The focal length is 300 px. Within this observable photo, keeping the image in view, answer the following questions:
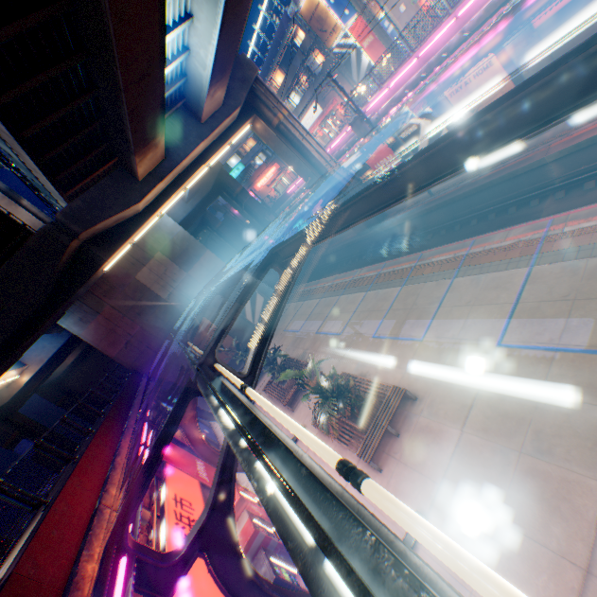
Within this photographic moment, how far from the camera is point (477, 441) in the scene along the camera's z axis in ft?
25.8

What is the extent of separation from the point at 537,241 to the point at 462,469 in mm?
8224

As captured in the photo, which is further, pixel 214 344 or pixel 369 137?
pixel 369 137

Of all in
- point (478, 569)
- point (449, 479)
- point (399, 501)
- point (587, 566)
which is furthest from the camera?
point (449, 479)

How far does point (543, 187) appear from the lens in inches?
565

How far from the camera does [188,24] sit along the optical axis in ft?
42.5

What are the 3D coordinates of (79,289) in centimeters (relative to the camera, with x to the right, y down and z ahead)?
(-1216, -54, 1682)

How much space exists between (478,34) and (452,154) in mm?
16176

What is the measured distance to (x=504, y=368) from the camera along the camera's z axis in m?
8.56

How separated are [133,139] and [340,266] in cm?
1997

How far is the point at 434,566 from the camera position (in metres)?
6.81

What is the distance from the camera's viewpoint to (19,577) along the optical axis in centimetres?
474

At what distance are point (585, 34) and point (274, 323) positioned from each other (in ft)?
56.1

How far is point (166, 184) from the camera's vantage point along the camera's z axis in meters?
18.4

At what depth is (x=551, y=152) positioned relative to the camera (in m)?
13.5

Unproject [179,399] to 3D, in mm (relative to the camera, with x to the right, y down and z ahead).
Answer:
(-2154, 1824, 5471)

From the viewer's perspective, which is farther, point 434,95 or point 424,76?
point 424,76

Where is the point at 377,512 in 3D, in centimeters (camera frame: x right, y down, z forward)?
(224, 610, 868)

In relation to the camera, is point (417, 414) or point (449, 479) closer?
point (449, 479)

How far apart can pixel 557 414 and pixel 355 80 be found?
36386 mm

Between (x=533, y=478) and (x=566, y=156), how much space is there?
13.8 metres

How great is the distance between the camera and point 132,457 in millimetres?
8225

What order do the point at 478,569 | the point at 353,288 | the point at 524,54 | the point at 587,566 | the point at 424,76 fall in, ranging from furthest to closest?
the point at 353,288 → the point at 424,76 → the point at 524,54 → the point at 587,566 → the point at 478,569
